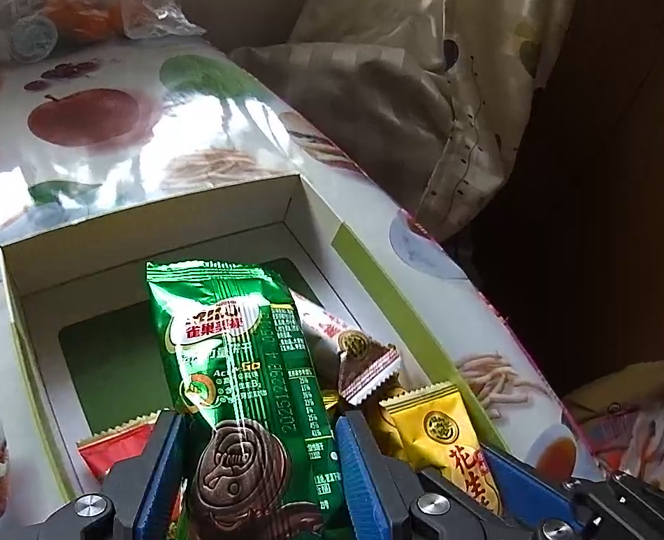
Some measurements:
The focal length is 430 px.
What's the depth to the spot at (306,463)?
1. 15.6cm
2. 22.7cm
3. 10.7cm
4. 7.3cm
3

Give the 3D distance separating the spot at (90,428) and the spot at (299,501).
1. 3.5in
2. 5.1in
1

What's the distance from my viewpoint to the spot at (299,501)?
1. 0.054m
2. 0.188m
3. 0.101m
3

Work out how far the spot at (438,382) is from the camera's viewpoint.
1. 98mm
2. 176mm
2

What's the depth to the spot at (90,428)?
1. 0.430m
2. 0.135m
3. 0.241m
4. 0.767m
2

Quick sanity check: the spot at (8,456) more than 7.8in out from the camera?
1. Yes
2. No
2

